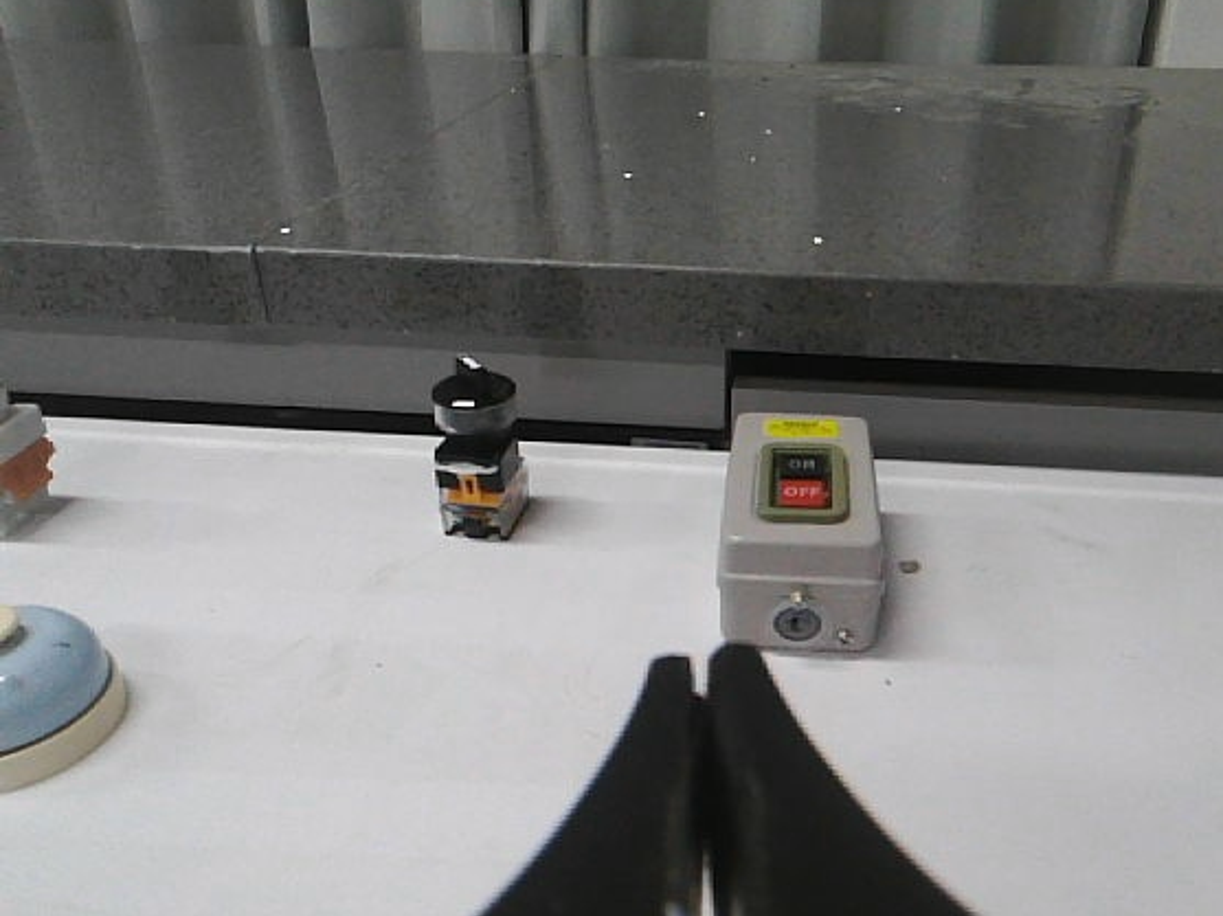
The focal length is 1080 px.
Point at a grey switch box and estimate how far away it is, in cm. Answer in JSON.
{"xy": [802, 534], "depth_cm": 38.1}
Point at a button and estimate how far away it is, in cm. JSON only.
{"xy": [798, 490], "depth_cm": 40.2}
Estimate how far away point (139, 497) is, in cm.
49.5
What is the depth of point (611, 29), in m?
1.057
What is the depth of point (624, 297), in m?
0.498
